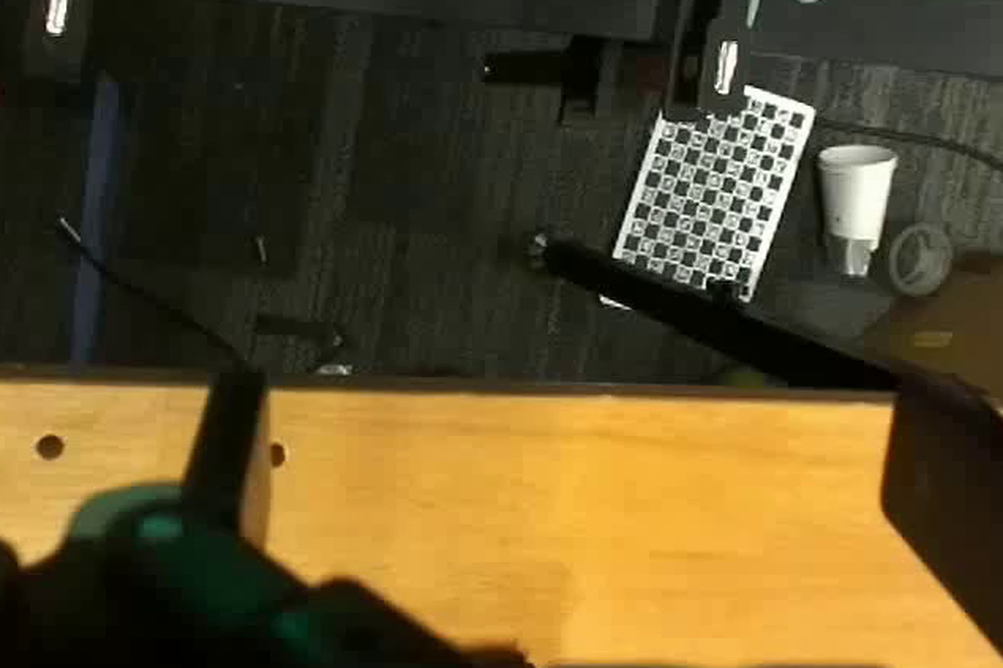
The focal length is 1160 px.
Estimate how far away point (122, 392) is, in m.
0.412
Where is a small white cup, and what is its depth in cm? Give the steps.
Location: (860, 165)
Edges: (858, 146), (858, 275)
Apparent size = 275 − 146 = 129 px
Real size ≈ 17.8 cm
Depth = focal length × real size / apparent size = 1160 × 17.8 / 129 = 160.1 cm
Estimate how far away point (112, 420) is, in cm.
41.3
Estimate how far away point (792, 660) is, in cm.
50.7
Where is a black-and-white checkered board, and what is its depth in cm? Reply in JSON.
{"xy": [713, 185], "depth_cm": 150.9}
